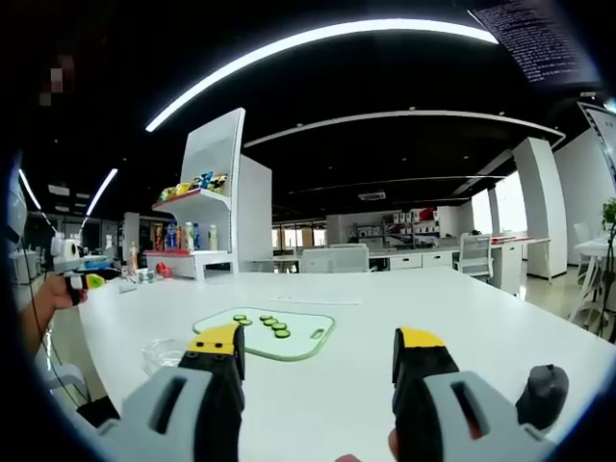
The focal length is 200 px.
### What distance is the surface at (x=417, y=216) from the camera at?
18.0 feet

### What's the z-distance of the surface at (x=219, y=248) from the camera?
4.3 feet

### Can you tell how far the surface at (x=234, y=151) is from the camera?
4.4 feet

### please estimate depth for the surface at (x=417, y=237)
17.9 feet

